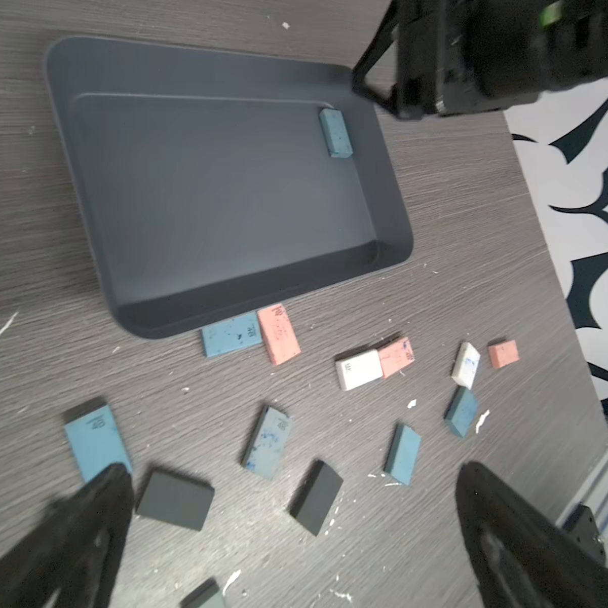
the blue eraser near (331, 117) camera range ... 0.346 m
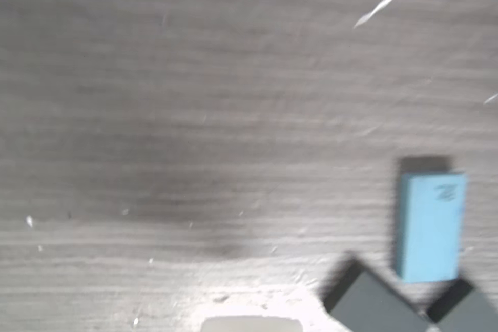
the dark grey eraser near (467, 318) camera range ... 0.155 m
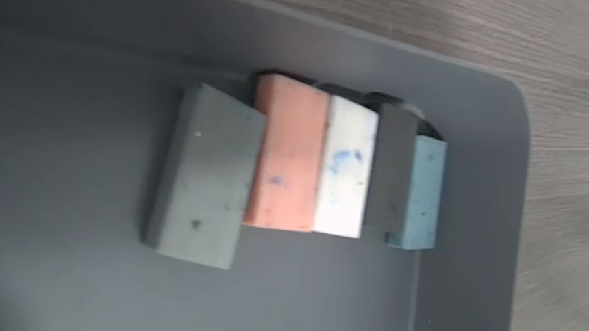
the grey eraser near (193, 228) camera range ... 0.125 m
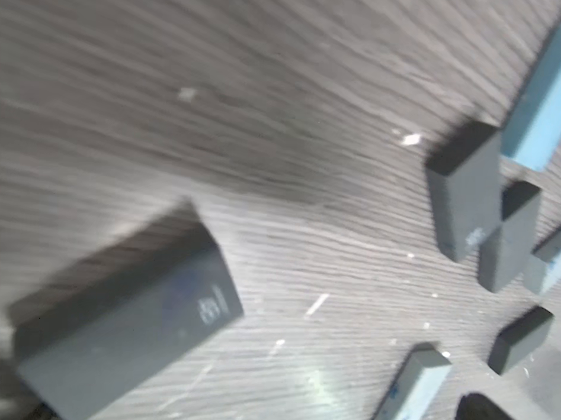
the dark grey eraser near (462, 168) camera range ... 0.121 m
